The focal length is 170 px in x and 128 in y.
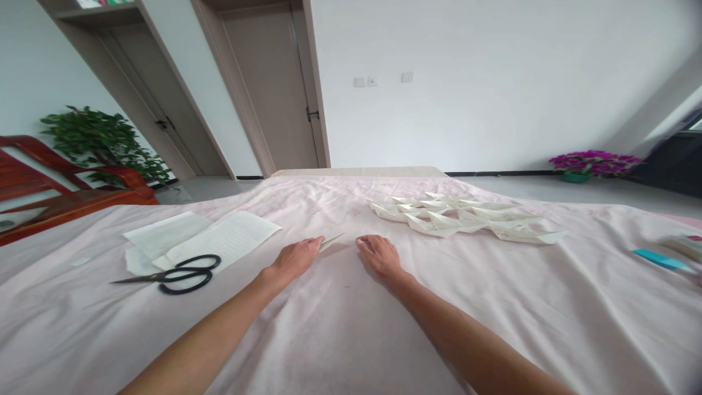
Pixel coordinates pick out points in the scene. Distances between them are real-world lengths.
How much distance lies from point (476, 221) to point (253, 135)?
2.181 metres

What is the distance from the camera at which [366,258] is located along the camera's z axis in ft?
1.243

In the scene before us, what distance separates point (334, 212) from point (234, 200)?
1.539 ft

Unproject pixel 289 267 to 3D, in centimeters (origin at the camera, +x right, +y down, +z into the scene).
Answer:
(-11.8, 17.7, 32.6)

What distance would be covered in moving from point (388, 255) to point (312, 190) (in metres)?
0.540

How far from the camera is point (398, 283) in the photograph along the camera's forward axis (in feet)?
1.041

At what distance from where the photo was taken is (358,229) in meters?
0.530

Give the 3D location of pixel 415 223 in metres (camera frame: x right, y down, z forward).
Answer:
(0.179, 0.096, 0.501)

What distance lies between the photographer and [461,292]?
0.348m

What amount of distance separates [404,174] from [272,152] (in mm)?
1872

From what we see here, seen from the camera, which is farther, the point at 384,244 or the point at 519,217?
the point at 519,217

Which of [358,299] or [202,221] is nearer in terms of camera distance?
[358,299]

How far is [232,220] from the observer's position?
0.545 meters

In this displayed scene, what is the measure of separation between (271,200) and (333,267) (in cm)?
48.7

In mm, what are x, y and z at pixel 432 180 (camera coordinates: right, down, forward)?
(401, -114, 885)

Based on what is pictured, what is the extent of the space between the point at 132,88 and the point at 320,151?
2.071 meters

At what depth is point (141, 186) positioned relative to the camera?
1.444 m

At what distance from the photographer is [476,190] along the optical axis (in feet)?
2.645

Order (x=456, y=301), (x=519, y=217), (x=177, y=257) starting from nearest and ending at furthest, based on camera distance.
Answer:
(x=456, y=301) < (x=177, y=257) < (x=519, y=217)

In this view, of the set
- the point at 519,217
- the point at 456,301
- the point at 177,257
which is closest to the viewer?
the point at 456,301

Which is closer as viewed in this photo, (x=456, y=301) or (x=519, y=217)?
(x=456, y=301)

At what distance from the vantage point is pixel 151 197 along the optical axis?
1.553 meters

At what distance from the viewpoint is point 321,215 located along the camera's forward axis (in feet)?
1.953
